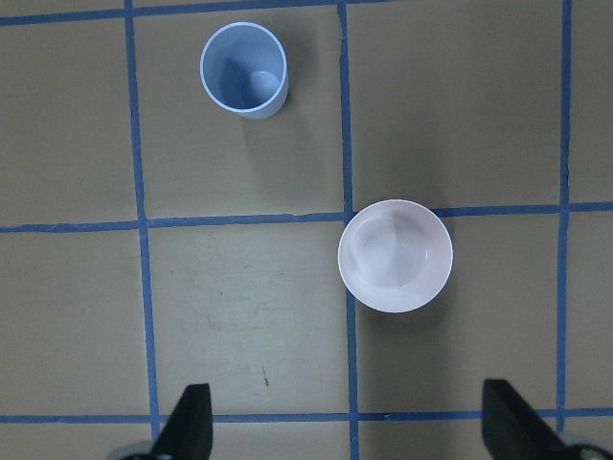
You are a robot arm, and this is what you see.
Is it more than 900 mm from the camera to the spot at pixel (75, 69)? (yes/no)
No
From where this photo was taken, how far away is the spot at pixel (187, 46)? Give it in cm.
49.7 cm
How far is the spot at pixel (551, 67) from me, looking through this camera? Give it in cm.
47.9 cm
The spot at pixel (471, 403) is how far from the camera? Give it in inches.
20.2 in
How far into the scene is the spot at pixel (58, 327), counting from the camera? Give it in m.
0.529 m
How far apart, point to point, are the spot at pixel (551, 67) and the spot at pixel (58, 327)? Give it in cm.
63.5 cm
